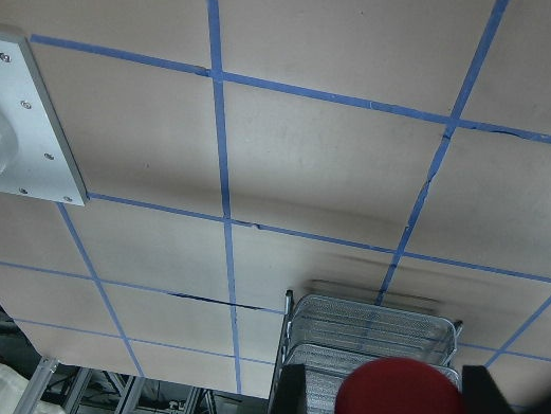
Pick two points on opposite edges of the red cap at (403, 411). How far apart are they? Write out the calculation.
True size ≈ 3.4 cm
Endpoints: (335, 411), (463, 411)
Apparent size = 463 - 335 = 128 px
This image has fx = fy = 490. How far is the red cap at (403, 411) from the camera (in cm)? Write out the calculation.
Depth = focal length · true size / apparent size = 490 · 3.4 / 128 = 13.0 cm
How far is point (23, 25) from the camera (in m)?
0.468
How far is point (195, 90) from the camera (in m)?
0.504
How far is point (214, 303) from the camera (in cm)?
86.2
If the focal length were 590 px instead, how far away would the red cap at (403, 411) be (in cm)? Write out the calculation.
Depth = focal length · true size / apparent size = 590 · 3.4 / 128 = 15.7 cm
